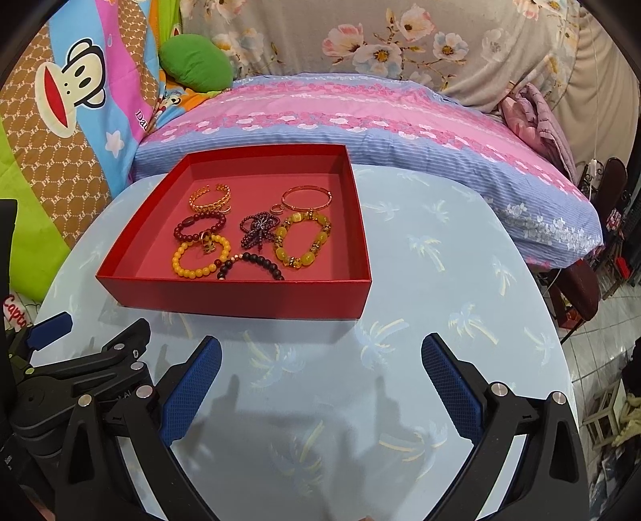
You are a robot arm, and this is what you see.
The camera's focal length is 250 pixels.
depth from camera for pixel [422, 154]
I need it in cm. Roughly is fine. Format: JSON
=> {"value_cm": 38}
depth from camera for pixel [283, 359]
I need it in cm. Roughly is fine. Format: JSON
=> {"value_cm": 17}
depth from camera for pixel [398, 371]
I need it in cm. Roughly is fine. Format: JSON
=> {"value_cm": 17}
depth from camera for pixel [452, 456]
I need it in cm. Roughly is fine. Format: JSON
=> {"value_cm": 12}
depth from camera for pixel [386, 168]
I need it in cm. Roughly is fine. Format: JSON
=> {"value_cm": 37}
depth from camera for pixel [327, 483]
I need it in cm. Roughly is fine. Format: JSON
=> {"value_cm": 12}
